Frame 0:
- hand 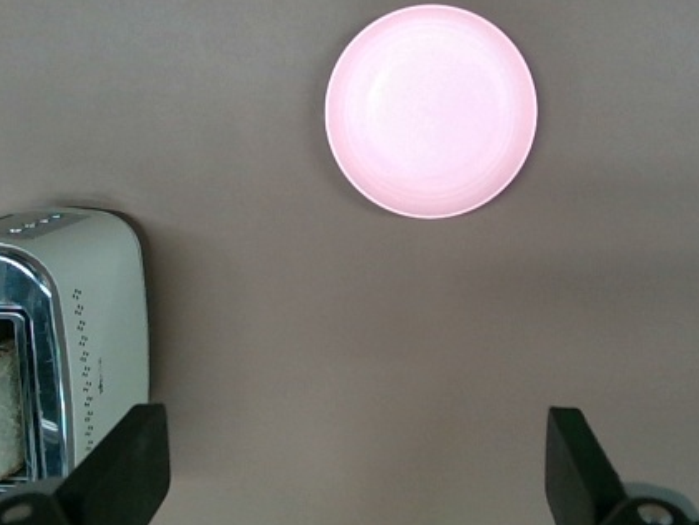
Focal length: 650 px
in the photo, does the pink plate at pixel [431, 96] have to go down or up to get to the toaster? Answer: down
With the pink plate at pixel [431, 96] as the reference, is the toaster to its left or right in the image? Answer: left
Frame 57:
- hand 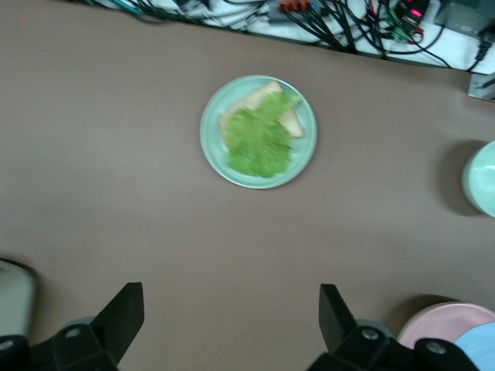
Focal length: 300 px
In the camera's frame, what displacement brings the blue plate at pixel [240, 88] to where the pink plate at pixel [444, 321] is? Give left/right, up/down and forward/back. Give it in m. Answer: 0.327 meters to the right; 0.385 meters down; 0.044 meters back
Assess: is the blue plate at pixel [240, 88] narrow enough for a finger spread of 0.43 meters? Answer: yes
